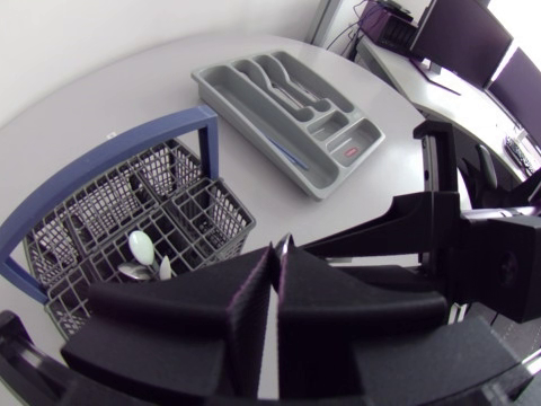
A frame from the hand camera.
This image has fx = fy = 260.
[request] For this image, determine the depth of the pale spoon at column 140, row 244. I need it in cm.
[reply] approximately 17.9 centimeters
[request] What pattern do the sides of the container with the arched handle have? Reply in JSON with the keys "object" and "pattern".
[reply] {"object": "container with the arched handle", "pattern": "open grid mesh"}
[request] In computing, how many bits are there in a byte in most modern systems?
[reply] Eight bits
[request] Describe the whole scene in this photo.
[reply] A robot gripper with dark fingers is above a pale table, where a gridded cutlery basket holds a few utensils. A grey divided tray with some utensils in it lies further back on the table. Computer monitors stand on a desk in the upper right.
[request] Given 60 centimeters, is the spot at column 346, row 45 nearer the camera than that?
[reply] nope
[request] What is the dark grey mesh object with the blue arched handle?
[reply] It is a cutlery basket, like the kind used in a dishwasher.
